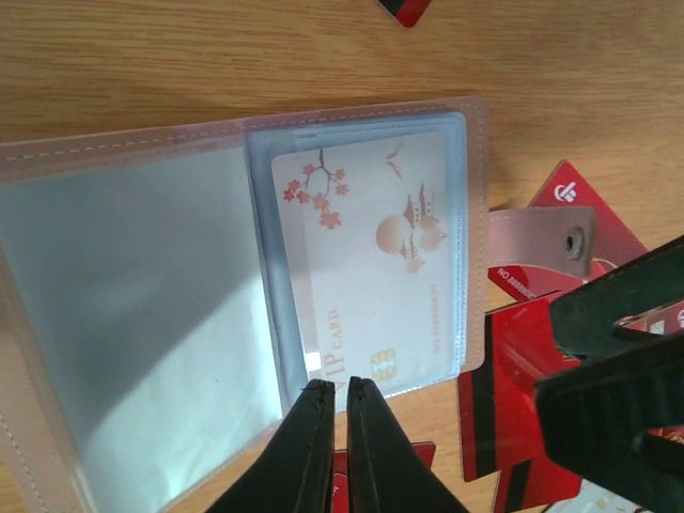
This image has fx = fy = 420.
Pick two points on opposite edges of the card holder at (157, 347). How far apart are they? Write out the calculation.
True span ≈ 9.8 cm
Edge pixels: (227, 121), (259, 436)
Span in the image = √((259 - 227)² + (436 - 121)²) = 317 px
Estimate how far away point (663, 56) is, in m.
0.158
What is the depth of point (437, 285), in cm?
14.4
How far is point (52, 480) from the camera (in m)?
0.127
